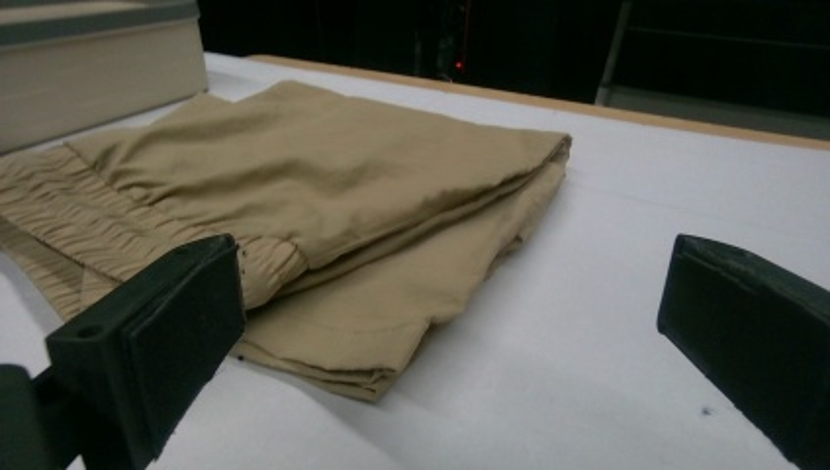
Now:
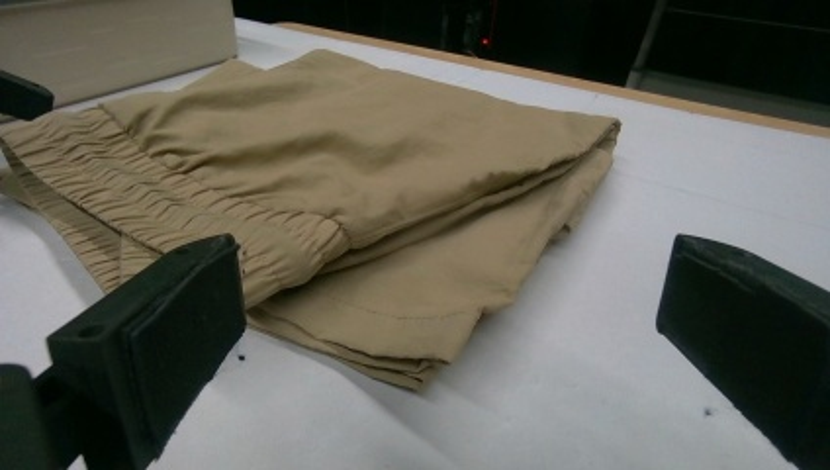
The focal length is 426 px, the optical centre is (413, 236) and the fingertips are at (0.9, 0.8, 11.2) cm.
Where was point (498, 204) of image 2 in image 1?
[455, 220]
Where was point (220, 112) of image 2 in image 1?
[186, 145]
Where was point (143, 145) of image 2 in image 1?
[109, 180]
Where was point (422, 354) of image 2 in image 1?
[372, 365]
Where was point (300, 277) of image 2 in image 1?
[258, 298]
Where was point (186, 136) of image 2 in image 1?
[152, 169]
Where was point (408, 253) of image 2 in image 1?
[366, 271]
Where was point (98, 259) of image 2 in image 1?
[61, 292]
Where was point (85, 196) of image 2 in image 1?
[48, 232]
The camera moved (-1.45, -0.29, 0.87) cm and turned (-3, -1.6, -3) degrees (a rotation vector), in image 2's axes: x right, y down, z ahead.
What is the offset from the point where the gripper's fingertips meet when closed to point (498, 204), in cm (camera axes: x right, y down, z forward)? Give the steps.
Match in image 1: (455, 220)
Lens distortion: small
Without the rotation = (455, 220) rotated by (3, 1.6, 3) degrees = (469, 200)
Disparity in x = 469 - 498 = -29 px
Pixels from centre = 469 - 413 = 56 px
Depth = (focal length · move right - pixels from centre · move ahead) / disparity = (426 · (-1.45) - 56 · 0.87) / (-29) = (-617.7 - 48.72) / (-29) = -666.42 / (-29) = 23.0 cm
Right of the camera = (x - centre x) · depth / focal length = (498 - 413) · 23.0 / 426 = 4.6 cm
Down from the camera = (y - centre y) · depth / focal length = (204 - 236) · 23.0 / 426 = -1.7 cm
Offset = (right, down, depth) - fingertips = (4.6, -1.7, 23.0) - (0.9, 0.8, 11.2) = (3.7, -2.5, 11.8) cm
Is that point where the fingertips would close? no
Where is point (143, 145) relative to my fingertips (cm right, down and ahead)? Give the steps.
Match in image 1: (109, 180)
Lens distortion: small
Without the rotation = (109, 180) rotated by (3, 1.6, 3) degrees = (128, 143)
Disparity in x = 128 - 143 = -15 px
Pixels from centre = 128 - 413 = -285 px
Depth = (focal length · move right - pixels from centre · move ahead) / disparity = (426 · (-1.45) - (-285) · 0.87) / (-15) = (-617.7 - (-247.95)) / (-15) = -369.75 / (-15) = 24.6 cm
Right of the camera = (x - centre x) · depth / focal length = (143 - 413) · 24.6 / 426 = -15.6 cm
Down from the camera = (y - centre y) · depth / focal length = (145 - 236) · 24.6 / 426 = -5.3 cm
Offset = (right, down, depth) - fingertips = (-15.6, -5.3, 24.6) - (0.9, 0.8, 11.2) = (-16.5, -6.1, 13.4) cm
Is that point where the fingertips would close? no
